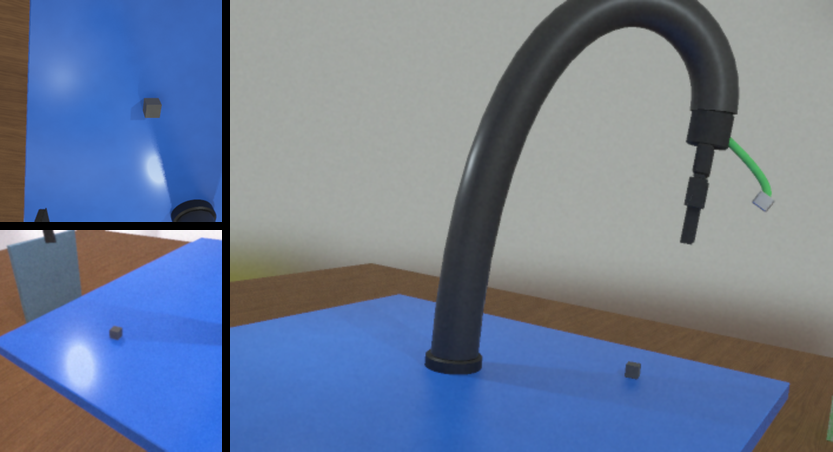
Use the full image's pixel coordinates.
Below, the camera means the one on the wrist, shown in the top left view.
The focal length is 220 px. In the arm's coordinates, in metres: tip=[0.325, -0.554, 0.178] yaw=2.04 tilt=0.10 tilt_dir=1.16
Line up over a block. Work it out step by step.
Block: at (152, 107)
Where the gripper would land: (115, 66)
Error right in the picture ≈ 0.048 m
Error up in the picture ≈ -0.053 m
Picture right, in the arm's axes = (cos(yaw), sin(yaw)) = (cos(2.04), sin(2.04)) = (-0.452, 0.892)
Picture up, in the arm's axes = (-sin(yaw), cos(yaw)) = (-0.892, -0.452)
Move = error right × picture right + error up × picture up = 0.048 × (-0.452, 0.892) + (-0.053) × (-0.892, -0.452) = (0.026, 0.067) m
New position = tip + move = (0.325, -0.554) + (0.026, 0.067) = (0.351, -0.487) m
Length of the move = √(0.026² + 0.067²) = 0.072 m
Lined up already (within 0.02 m)? 0.072 ≥ 0.02, so no
